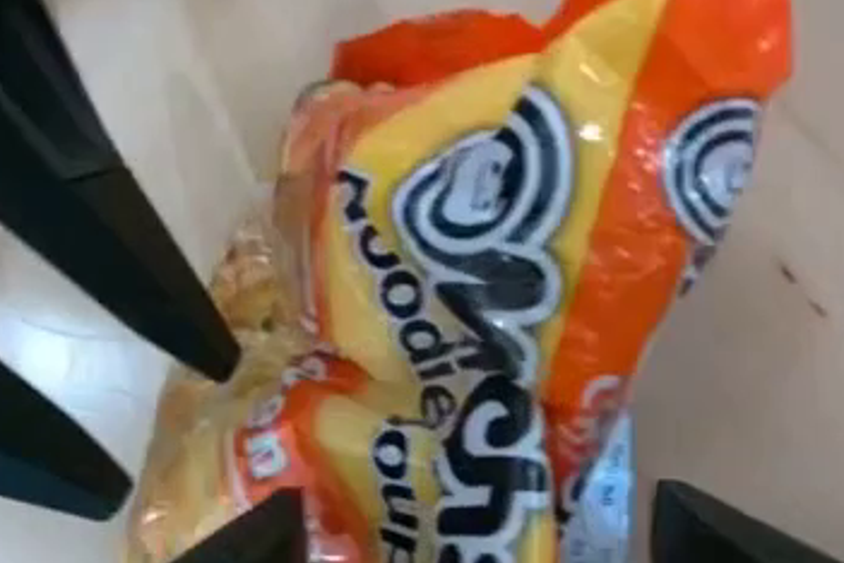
1. What distance is the packet at (503, 318) from the robot's fingertips, in centimeters? Round it.
4 centimeters.
